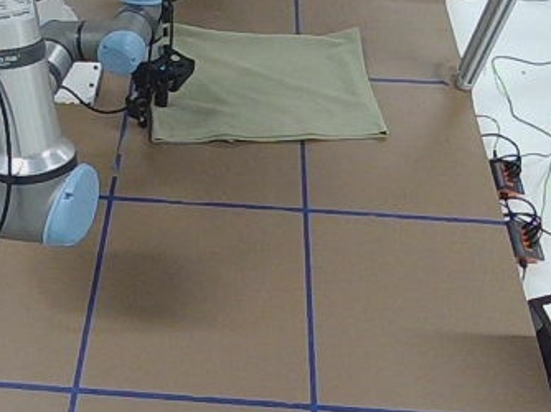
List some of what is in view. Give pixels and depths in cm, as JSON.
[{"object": "orange black electronics board", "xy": [525, 231], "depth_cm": 127.9}]
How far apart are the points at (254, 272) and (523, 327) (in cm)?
48.8
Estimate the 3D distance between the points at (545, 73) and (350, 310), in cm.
100.4
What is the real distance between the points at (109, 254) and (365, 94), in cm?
70.4
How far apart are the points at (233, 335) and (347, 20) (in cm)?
94.5
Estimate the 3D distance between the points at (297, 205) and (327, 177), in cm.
10.3
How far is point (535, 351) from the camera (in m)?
1.06
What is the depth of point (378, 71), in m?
1.47
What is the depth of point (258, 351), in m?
1.06
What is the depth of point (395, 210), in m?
1.23
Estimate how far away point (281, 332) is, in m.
1.08
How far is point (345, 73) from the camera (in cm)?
145.2
